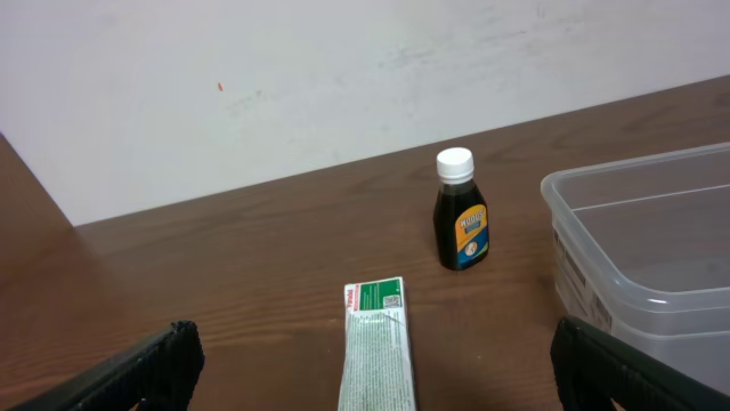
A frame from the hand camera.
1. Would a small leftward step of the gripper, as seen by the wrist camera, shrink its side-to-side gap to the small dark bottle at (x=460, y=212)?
no
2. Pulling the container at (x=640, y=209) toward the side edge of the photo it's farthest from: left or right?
left
